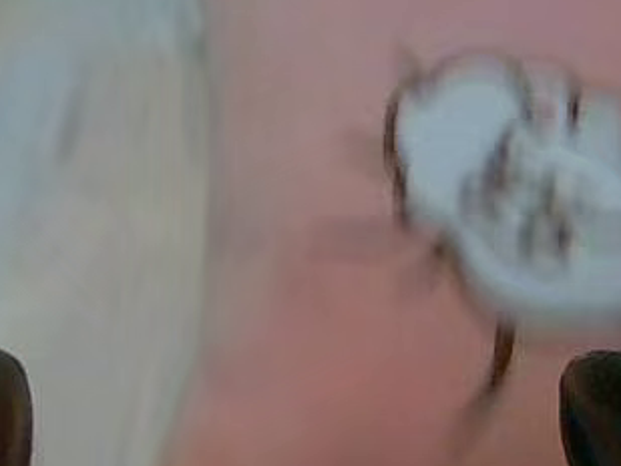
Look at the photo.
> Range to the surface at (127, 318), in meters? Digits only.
0.330
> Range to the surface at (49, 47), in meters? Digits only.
0.542
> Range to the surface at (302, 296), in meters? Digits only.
0.217
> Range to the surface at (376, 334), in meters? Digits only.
0.201
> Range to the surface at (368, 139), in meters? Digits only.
0.248
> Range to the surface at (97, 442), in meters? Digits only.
0.279
